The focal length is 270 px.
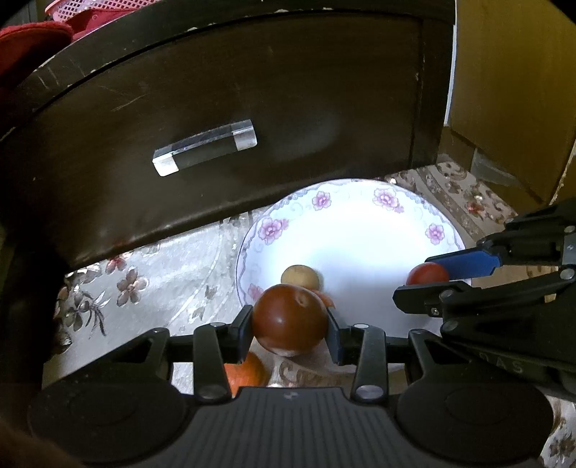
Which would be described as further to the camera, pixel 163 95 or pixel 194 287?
pixel 194 287

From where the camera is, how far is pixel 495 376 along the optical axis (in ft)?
0.175

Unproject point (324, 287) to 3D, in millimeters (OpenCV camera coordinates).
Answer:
(27, 30, 209)

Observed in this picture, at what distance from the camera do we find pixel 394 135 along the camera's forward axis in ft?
0.851

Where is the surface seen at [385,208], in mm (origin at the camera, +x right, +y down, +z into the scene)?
(90, -38, 238)

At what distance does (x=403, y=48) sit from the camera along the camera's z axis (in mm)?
183

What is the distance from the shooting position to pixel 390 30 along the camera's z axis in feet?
0.552

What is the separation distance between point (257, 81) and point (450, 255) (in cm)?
19.3

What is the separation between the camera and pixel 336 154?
260mm

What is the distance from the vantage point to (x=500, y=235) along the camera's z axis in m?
0.120

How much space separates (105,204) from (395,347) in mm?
272

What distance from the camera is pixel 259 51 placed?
16.7 cm

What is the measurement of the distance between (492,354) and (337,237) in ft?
0.598

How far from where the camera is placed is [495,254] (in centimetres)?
11.5

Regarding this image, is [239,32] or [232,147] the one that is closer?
[239,32]

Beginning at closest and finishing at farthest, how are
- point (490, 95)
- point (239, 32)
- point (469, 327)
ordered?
point (469, 327) < point (239, 32) < point (490, 95)

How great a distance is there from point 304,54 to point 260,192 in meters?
0.145

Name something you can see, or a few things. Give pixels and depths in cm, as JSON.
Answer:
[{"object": "dark brown-red fruit", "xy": [289, 319], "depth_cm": 11.9}]
